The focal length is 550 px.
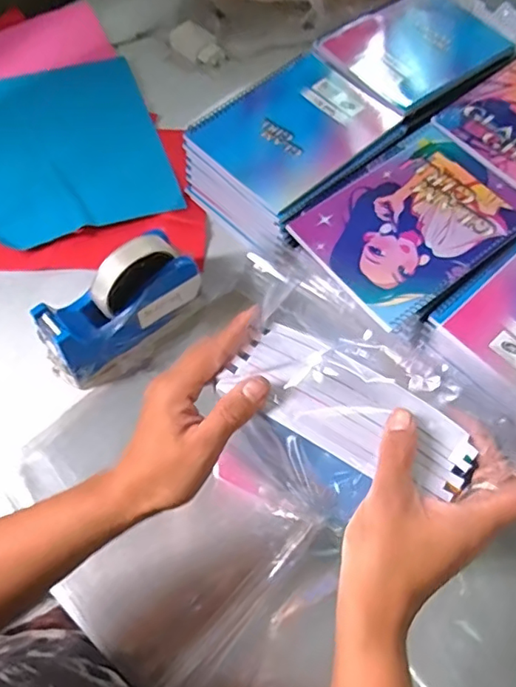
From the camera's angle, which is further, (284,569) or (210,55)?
(210,55)

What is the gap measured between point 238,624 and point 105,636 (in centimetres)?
10.9

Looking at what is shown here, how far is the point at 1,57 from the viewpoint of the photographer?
724 millimetres

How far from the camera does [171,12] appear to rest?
806 millimetres

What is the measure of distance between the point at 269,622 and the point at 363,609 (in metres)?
0.192

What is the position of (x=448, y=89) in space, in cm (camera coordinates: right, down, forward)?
(22.3, -29.8, 63.9)

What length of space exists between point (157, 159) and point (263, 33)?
0.854ft

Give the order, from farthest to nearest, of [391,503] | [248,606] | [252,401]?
[248,606] → [252,401] → [391,503]

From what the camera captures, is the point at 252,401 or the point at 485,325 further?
the point at 485,325

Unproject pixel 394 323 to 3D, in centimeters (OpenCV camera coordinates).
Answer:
(12.4, -1.8, 49.8)

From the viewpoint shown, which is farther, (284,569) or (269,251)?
(269,251)

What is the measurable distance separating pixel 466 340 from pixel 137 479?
0.320 m

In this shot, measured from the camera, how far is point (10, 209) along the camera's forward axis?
629 mm

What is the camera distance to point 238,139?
588 mm

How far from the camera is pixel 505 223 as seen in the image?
0.547 m

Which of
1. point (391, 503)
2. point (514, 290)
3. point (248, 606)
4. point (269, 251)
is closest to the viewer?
point (391, 503)

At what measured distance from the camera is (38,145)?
2.197 ft

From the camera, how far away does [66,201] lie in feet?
2.132

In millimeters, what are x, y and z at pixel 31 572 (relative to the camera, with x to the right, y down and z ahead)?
(-132, 133, 318)

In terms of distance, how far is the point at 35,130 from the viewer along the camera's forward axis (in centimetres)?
67.8

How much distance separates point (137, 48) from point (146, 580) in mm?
685

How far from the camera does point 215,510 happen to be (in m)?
0.505

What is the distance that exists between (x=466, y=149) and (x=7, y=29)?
0.631m
